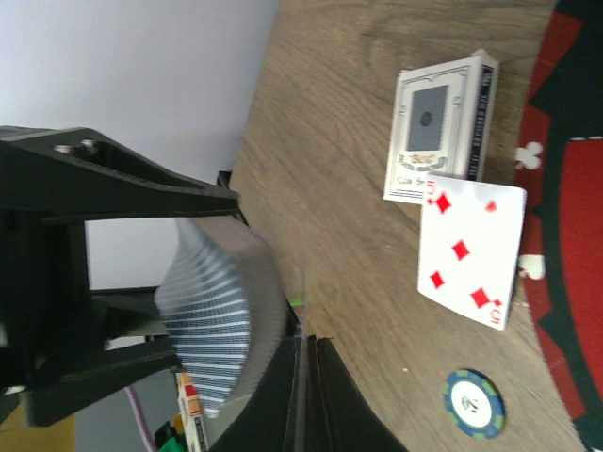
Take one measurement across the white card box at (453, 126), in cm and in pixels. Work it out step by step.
Actual span ~ 6.6 cm
Edge pixels: (393, 119), (488, 131)
Span in pixels = sqrt((488 - 393)**2 + (131 - 119)**2) = 96 px
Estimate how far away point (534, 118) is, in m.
0.197
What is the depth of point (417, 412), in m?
0.264
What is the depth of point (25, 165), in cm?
10.8
